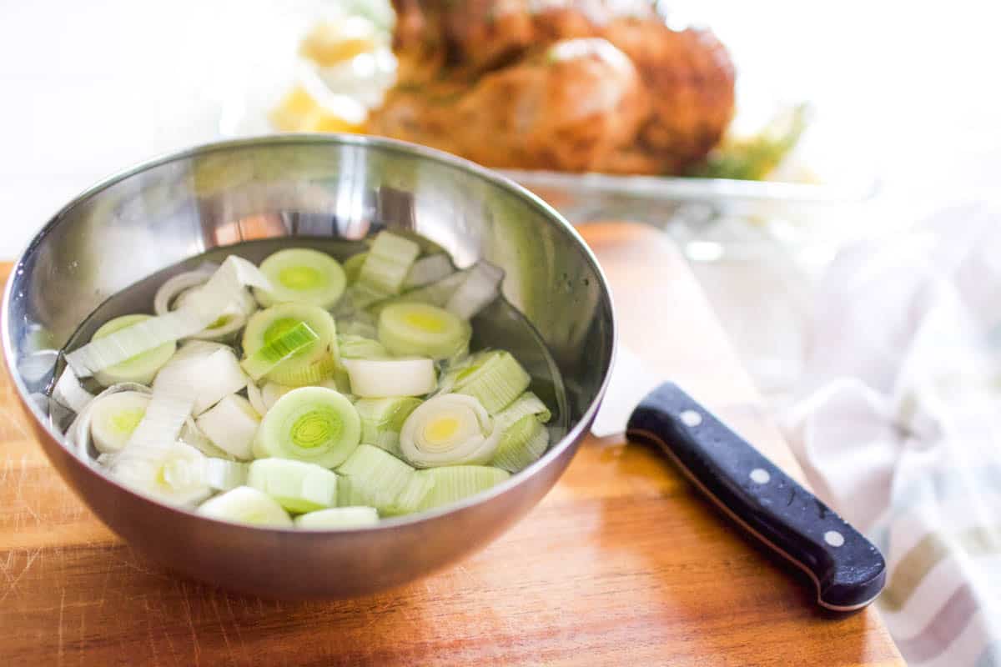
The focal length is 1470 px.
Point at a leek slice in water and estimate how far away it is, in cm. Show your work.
Position in the image: (170, 321)
Endpoints: (74, 371), (260, 273)
Span in the image = sqrt((260 - 74)^2 + (371 - 273)^2) = 210 px
True span: about 7.3 cm
Distance from the camera = focal length * true span / span in the image = 1470 * 7.3 / 210 = 51.1 cm
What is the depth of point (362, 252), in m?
0.561
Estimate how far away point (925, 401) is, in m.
0.621
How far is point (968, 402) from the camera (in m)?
0.629
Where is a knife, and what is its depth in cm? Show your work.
Position in the image: (744, 484)
Endpoints: (611, 376), (877, 594)
Span in the image = sqrt((877 - 611)^2 + (594 - 376)^2) = 344 px
True span: about 11.7 cm
Distance from the camera = focal length * true span / span in the image = 1470 * 11.7 / 344 = 50.0 cm
